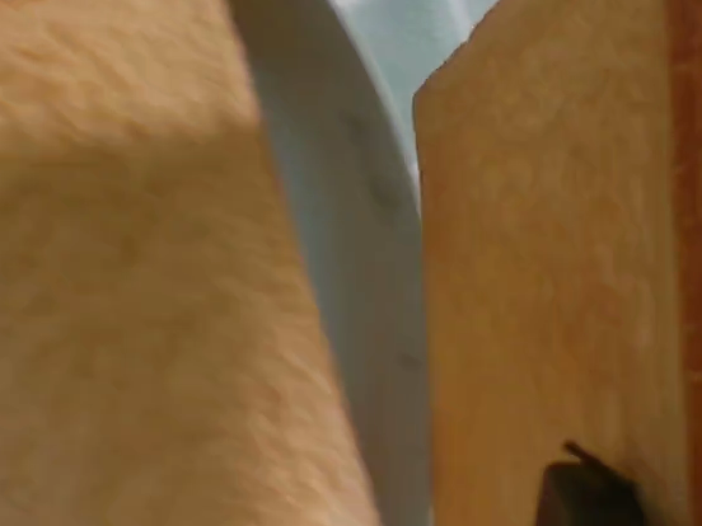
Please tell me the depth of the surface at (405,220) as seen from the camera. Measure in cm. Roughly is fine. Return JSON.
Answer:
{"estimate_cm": 23}
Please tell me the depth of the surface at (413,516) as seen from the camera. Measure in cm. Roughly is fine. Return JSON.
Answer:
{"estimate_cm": 23}
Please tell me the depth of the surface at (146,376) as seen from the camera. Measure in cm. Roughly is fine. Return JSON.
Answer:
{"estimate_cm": 18}
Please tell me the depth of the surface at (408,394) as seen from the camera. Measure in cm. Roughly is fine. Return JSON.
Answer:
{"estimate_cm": 23}
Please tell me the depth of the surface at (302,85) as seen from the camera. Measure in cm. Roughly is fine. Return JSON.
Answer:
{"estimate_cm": 21}
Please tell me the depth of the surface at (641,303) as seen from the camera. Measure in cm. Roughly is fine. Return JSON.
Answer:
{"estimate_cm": 10}
